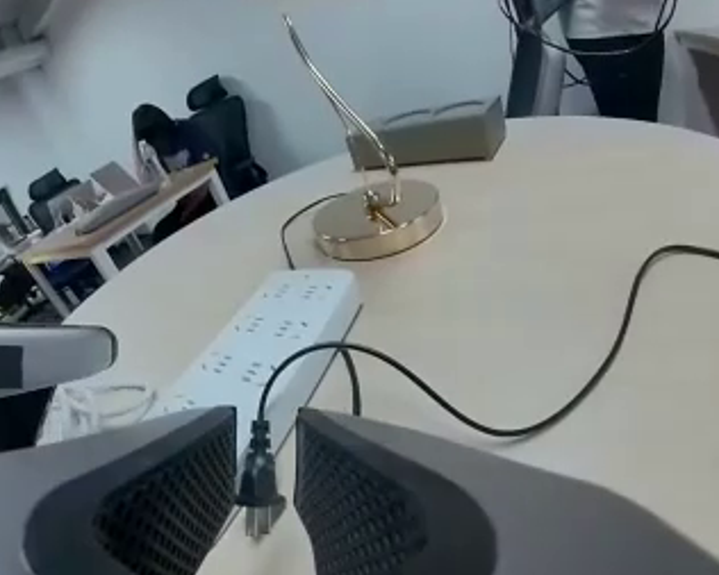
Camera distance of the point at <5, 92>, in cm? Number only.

185.9

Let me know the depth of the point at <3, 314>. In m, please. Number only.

1.925

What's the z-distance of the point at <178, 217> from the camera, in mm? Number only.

1629

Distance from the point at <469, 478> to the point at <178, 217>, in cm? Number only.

188.3

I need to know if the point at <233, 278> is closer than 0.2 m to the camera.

No

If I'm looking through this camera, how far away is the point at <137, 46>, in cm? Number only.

171.9

